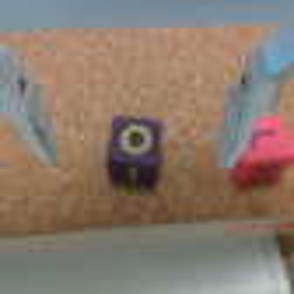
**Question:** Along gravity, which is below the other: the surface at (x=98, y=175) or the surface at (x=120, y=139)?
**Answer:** It's the surface at (x=98, y=175).

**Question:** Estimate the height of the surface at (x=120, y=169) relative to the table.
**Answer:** It's 2.3 cm up.

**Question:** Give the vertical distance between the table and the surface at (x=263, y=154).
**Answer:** It's 3.5 cm up.

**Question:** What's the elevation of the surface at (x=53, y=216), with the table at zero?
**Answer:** It's 0.0 cm up.

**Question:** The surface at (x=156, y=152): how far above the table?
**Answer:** Its height is 3.5 cm.

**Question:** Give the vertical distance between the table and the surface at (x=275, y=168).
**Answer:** It's 2.2 cm up.

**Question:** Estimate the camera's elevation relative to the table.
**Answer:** It's 24.5 cm up.

